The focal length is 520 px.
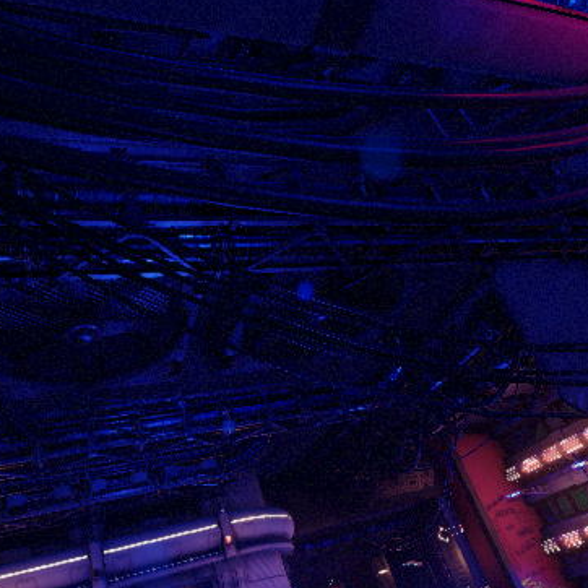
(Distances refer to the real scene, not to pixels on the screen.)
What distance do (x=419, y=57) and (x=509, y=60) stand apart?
2.88 ft

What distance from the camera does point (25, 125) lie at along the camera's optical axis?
833cm

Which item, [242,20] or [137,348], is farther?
[137,348]

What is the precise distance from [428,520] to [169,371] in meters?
28.1

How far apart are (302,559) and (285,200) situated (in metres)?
33.9

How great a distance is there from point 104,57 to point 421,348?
18.8 metres

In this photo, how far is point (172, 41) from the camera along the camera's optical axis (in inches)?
307

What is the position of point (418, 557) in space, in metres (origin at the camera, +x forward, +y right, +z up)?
(36.37, 9.07, -19.47)

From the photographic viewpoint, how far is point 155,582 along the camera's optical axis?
58.3 feet

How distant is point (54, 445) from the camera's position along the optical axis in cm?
1221

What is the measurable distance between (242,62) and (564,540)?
34245mm

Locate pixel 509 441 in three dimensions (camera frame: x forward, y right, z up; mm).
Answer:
(35123, 14473, -10147)

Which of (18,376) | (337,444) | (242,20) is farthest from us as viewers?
(337,444)

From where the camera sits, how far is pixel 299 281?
13.1m

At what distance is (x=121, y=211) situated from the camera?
22.2ft

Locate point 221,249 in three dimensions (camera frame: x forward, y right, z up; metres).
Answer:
(7.26, -1.02, 0.57)

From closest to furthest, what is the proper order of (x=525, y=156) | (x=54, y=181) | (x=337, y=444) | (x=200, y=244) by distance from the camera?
(x=525, y=156) < (x=54, y=181) < (x=200, y=244) < (x=337, y=444)

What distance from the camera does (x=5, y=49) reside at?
2.56m

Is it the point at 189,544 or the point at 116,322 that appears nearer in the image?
the point at 116,322

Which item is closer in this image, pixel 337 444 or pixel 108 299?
pixel 108 299

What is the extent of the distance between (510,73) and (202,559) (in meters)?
18.5

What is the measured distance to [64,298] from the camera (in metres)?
10.6

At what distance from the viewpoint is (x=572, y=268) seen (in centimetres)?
1493
